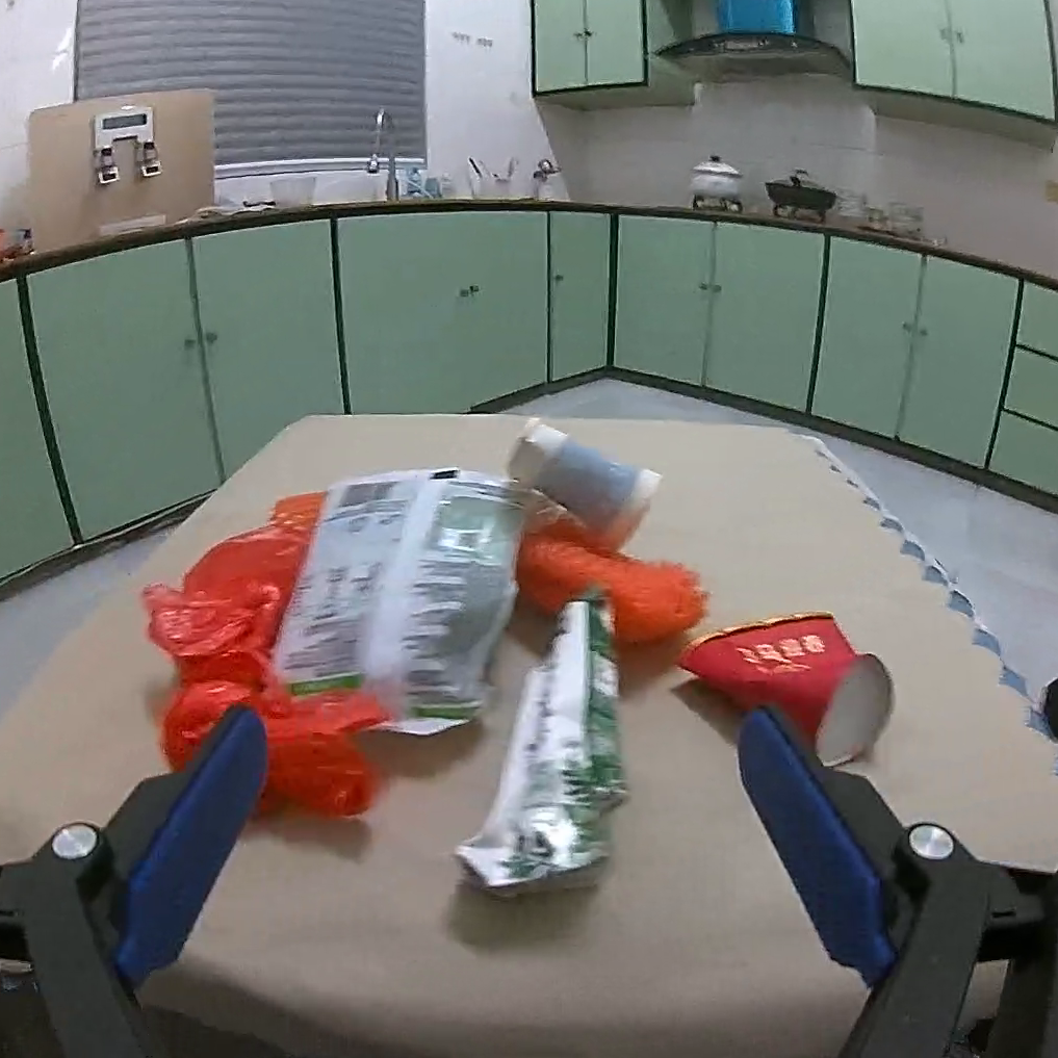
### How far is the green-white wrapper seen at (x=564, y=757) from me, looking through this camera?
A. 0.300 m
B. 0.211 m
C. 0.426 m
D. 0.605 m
B.

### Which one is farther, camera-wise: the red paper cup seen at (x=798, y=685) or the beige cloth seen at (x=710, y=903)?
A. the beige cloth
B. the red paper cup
B.

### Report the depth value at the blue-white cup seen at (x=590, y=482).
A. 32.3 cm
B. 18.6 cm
A.

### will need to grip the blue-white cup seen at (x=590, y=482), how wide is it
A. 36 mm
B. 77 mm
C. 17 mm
A.

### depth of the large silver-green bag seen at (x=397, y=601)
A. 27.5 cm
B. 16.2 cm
A.

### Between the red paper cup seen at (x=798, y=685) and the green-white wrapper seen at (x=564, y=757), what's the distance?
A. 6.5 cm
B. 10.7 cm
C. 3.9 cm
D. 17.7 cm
B.

